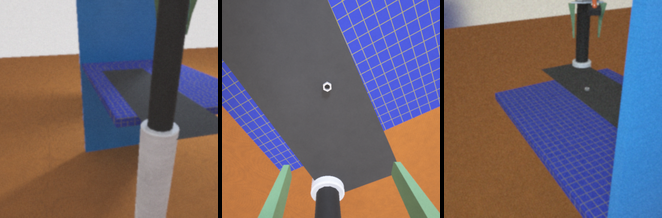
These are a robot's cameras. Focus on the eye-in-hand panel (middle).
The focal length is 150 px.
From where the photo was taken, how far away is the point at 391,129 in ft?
3.555

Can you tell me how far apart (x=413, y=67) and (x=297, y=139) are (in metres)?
0.289

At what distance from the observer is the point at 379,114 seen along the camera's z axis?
1.100ft

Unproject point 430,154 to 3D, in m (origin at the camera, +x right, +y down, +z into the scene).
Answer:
(0.763, 0.349, 1.183)

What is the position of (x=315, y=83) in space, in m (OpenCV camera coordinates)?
(-0.031, -0.051, 0.303)

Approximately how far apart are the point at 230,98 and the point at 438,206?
1.897m

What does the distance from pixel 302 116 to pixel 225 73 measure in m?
0.171

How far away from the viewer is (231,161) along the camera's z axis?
3.814 ft

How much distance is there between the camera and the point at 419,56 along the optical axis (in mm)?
288

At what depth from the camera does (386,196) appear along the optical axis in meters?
1.365

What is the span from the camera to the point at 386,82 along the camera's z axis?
1.006 feet

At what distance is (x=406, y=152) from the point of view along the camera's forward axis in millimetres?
1170

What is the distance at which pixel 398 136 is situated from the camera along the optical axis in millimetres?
1109

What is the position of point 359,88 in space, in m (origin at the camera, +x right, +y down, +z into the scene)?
(0.057, -0.042, 0.310)

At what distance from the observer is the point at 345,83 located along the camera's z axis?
0.305 m
